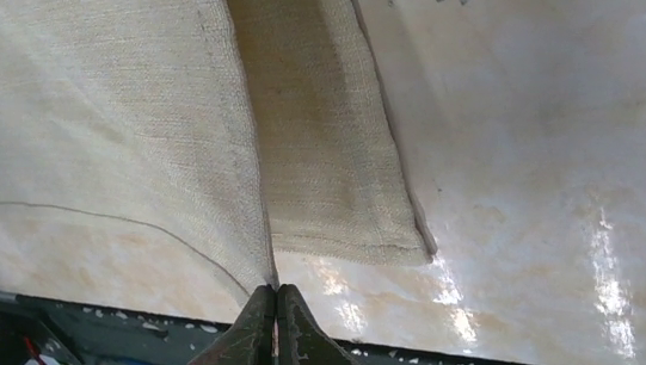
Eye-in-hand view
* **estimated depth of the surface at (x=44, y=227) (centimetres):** 32.3
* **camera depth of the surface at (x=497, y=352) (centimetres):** 20.0
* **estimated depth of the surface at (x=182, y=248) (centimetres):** 26.0
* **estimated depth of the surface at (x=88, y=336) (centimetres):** 42.7
